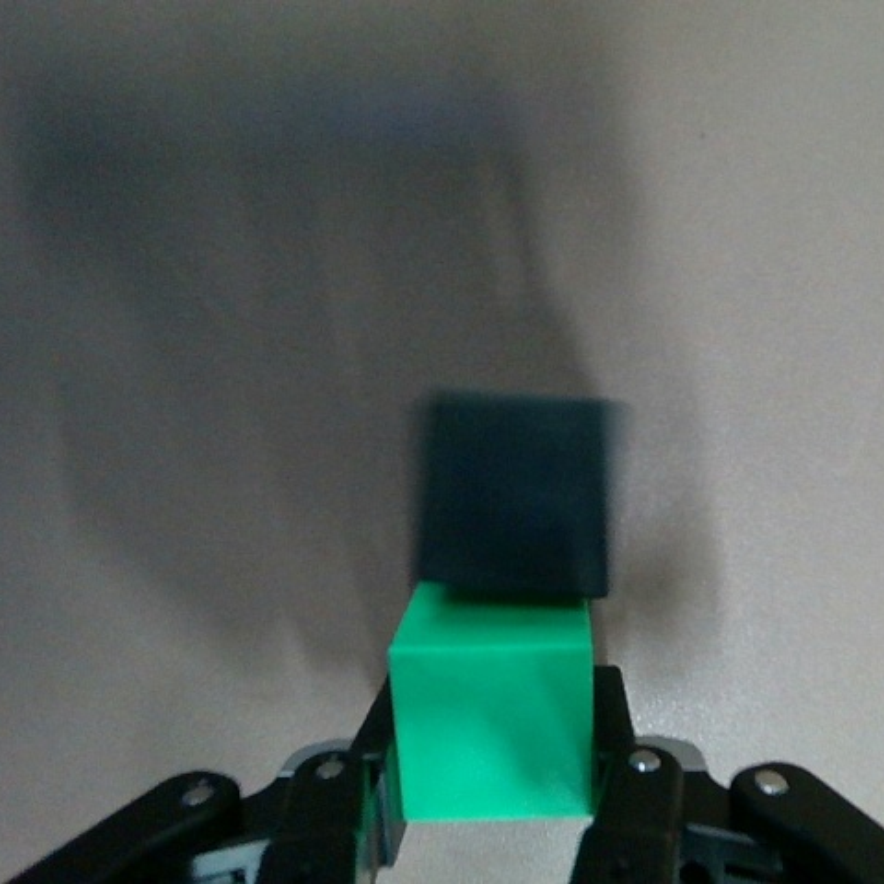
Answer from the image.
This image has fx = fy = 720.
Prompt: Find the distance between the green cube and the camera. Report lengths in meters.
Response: 0.125

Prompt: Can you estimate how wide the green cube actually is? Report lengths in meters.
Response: 0.035

